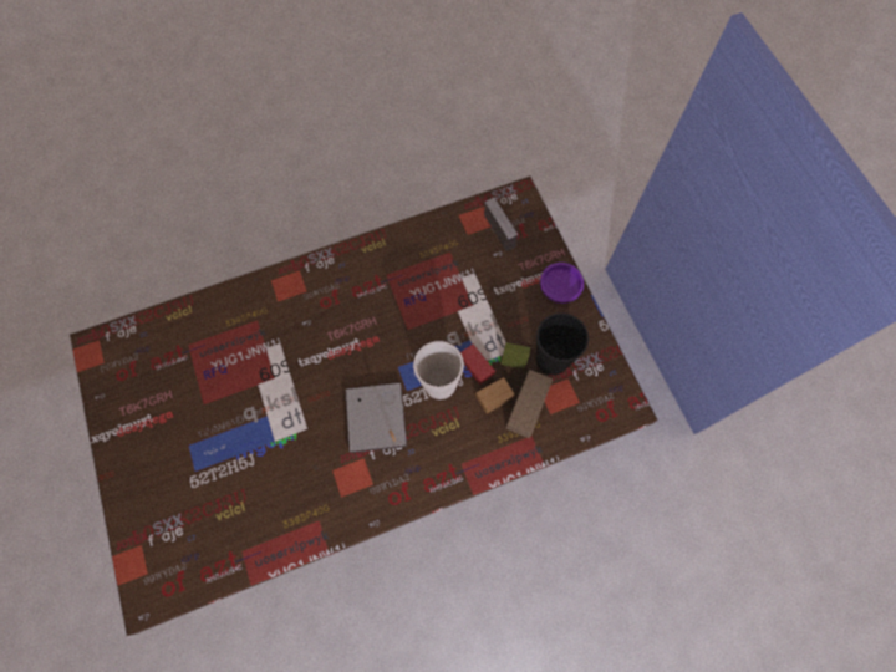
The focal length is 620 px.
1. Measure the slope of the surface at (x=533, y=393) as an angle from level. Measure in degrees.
0°
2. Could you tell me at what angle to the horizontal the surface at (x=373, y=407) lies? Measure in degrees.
1°
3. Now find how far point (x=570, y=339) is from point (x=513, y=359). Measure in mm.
100 mm
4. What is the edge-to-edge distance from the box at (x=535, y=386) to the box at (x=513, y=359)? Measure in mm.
12 mm
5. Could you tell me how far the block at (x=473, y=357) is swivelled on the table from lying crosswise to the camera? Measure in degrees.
54°
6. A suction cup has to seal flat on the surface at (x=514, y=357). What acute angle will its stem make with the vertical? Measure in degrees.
88°
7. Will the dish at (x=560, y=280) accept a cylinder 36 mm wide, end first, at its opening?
Yes
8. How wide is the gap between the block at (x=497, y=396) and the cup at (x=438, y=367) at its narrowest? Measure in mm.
34 mm
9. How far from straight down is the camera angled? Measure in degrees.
21°
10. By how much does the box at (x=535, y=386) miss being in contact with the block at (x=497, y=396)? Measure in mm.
7 mm
